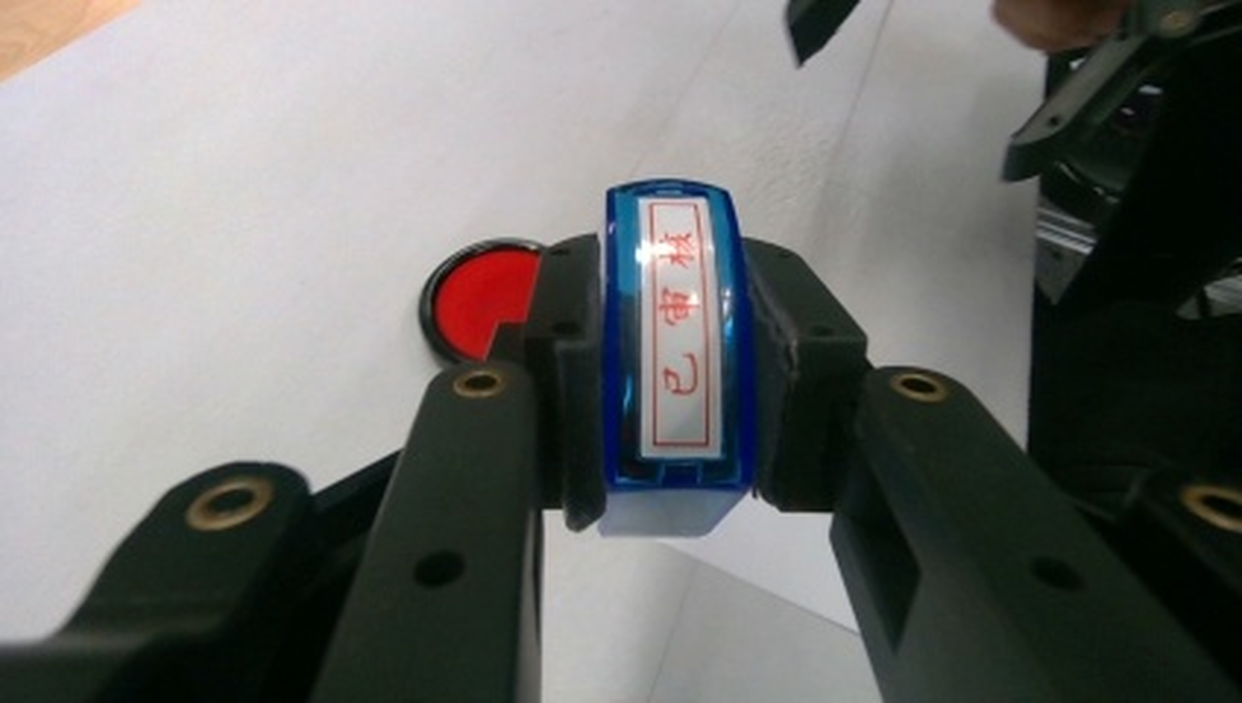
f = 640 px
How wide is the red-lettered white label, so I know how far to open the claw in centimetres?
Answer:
1.2
